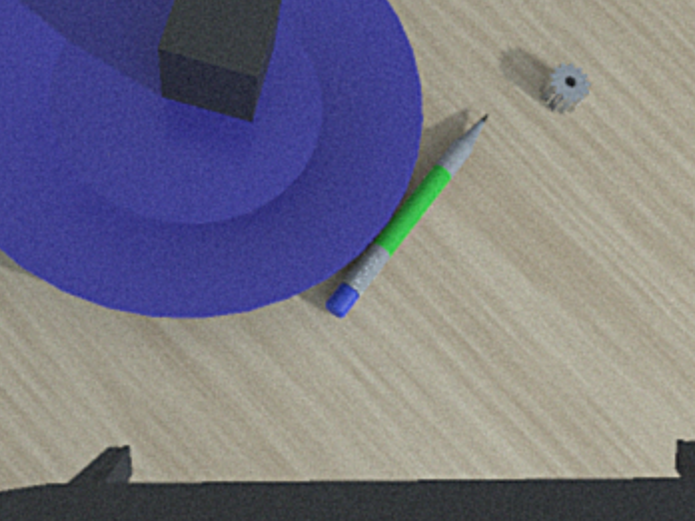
From the viewpoint of this photo, the gear near column 564, row 88 is four hundred six millimetres away.
A straight line from the spot at column 64, row 334 to the plate near column 144, row 162 would be eighty-three millimetres long.
Seen from the camera, the block near column 218, row 44 lies at a depth of three hundred forty-four millimetres.
As the crow flies, the pen near column 402, row 222 to the gear near column 564, row 88 is one hundred thirteen millimetres.
The image puts the plate near column 144, row 162 at a depth of three hundred sixty-eight millimetres.
